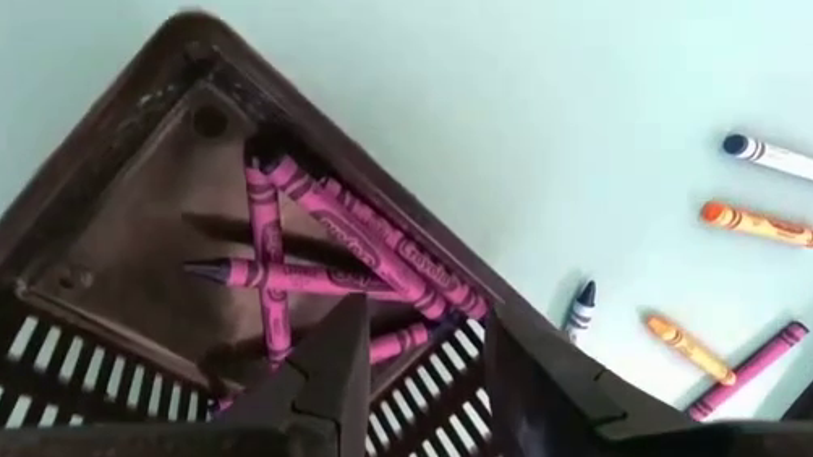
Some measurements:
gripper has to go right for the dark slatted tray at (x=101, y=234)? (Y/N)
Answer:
N
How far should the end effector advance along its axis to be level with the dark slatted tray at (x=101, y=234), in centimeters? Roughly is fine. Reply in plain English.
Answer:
Ignoring sideways offset, the dark slatted tray at (x=101, y=234) is ahead of the fingertips along the tool axis by 5 centimeters.
